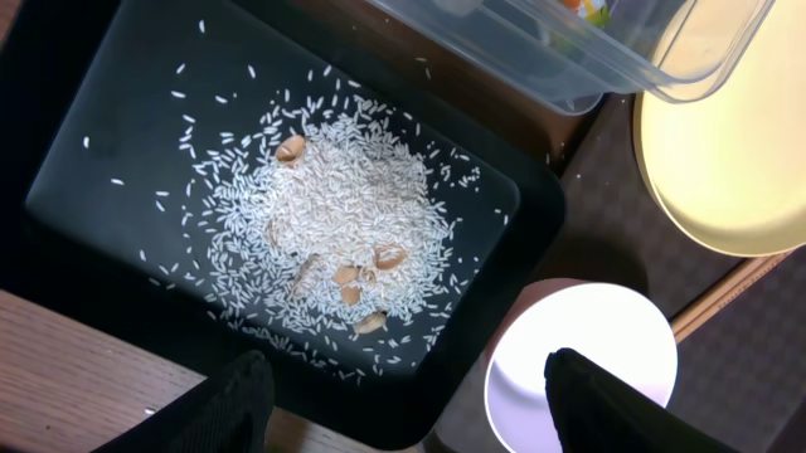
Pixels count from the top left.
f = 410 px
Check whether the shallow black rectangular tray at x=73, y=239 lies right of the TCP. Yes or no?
No
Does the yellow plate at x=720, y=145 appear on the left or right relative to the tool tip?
Right.
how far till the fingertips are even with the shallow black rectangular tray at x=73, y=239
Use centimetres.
The shallow black rectangular tray at x=73, y=239: 13.1 centimetres.
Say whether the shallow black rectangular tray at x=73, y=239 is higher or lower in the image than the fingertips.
The shallow black rectangular tray at x=73, y=239 is higher in the image.
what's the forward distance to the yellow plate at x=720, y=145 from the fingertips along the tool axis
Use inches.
About 7.7 inches.
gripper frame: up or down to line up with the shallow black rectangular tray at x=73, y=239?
Move the gripper down.
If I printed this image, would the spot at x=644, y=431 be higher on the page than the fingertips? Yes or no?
No.
